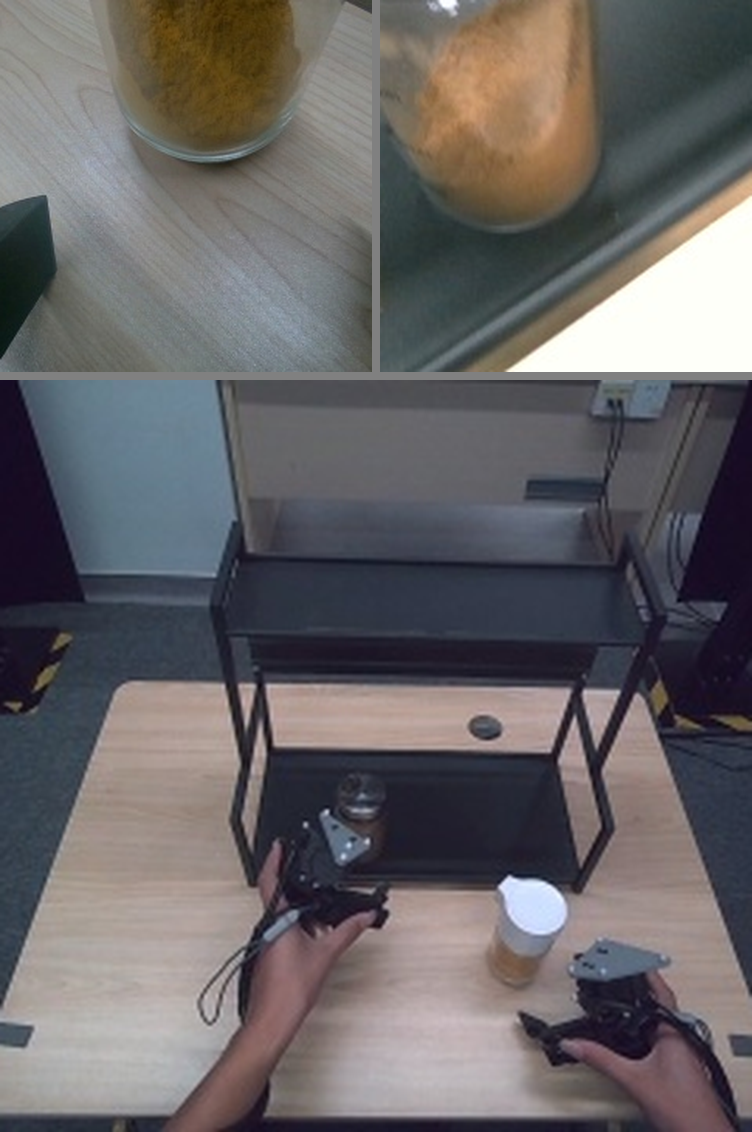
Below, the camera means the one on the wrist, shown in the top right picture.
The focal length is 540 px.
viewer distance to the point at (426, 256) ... 15 cm
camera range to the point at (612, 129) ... 16 cm
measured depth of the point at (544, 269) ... 14 cm
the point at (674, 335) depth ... 13 cm
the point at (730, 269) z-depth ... 13 cm
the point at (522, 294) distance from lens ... 14 cm
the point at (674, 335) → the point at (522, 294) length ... 4 cm
